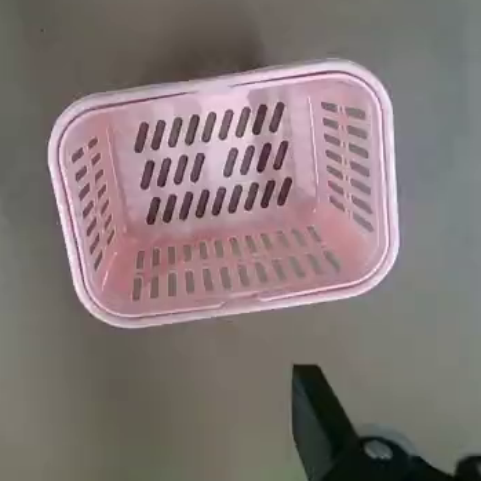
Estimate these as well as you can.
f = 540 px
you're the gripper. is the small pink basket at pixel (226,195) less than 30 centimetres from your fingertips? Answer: no
